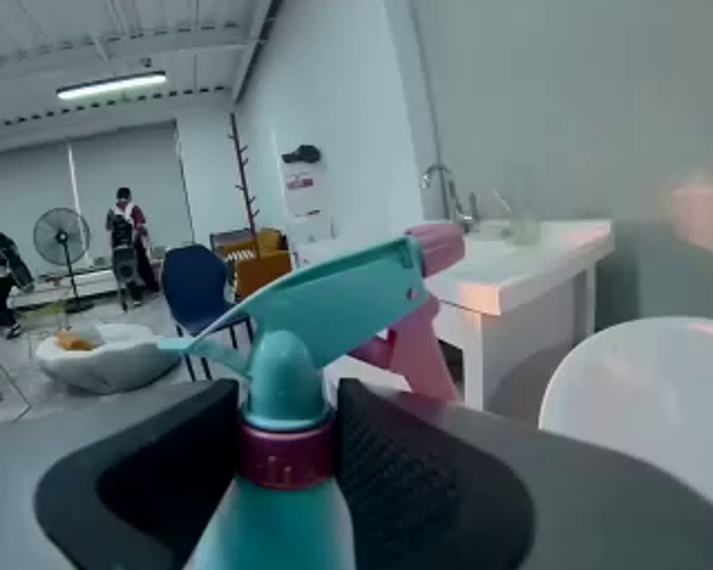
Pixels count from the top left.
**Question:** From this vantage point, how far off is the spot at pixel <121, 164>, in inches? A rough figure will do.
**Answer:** 151 inches

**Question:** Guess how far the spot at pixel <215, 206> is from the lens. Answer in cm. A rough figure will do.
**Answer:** 448 centimeters

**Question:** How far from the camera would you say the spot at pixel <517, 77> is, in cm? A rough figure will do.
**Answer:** 99 centimeters

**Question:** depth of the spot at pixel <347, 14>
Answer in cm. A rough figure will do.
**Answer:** 145 centimeters

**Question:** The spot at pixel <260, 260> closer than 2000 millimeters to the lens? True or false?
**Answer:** false

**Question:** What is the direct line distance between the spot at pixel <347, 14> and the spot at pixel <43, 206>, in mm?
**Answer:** 4839 millimeters

